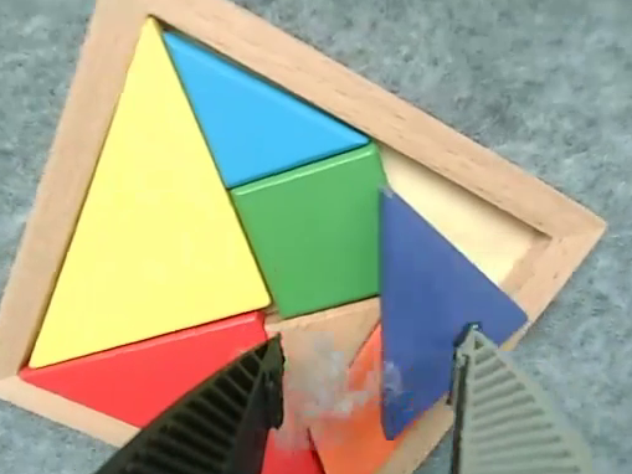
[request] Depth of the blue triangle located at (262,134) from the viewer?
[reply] It's roughly 5 inches from the lens.
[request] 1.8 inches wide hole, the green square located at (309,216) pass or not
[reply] yes
